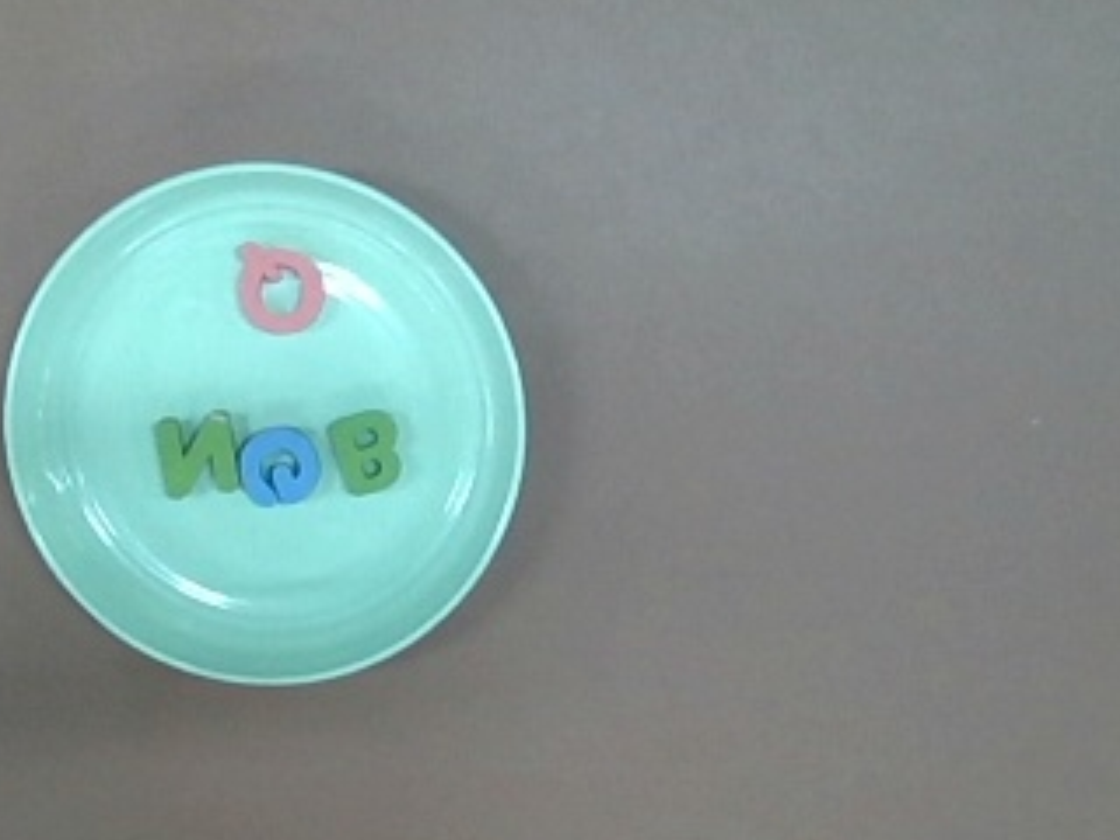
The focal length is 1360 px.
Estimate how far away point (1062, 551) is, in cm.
54.3
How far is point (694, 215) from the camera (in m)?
0.515
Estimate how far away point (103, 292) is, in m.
0.517
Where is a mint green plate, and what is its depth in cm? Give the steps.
Location: (327, 407)
Edge pixels: (5, 425), (523, 425)
Size in pixels = 523 - 5 = 518 px
Physical size ≈ 19.8 cm
Depth = focal length * physical size / size in pixels = 1360 * 19.8 / 518 = 52.0 cm
